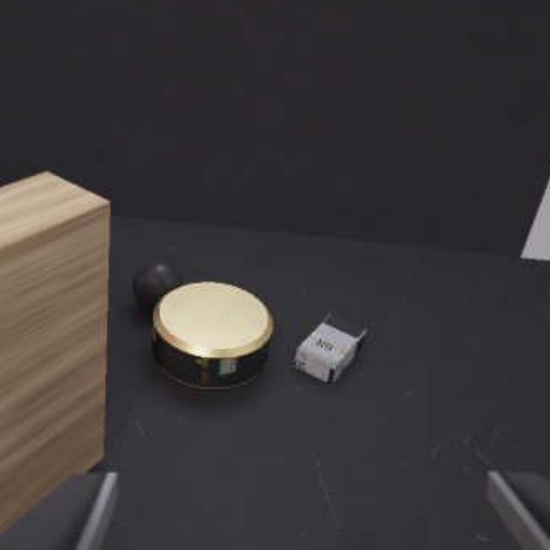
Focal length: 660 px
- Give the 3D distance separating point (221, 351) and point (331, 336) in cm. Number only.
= 9.6
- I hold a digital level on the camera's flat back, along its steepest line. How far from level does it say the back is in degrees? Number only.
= 58
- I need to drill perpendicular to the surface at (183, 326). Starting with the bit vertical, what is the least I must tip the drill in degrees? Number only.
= 0
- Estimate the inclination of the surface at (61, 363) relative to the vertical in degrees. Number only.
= 0
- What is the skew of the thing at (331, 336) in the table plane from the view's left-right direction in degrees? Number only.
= 60
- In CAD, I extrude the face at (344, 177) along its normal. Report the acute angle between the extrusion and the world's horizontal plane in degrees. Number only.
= 0
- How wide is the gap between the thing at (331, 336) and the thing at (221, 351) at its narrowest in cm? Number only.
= 2.0
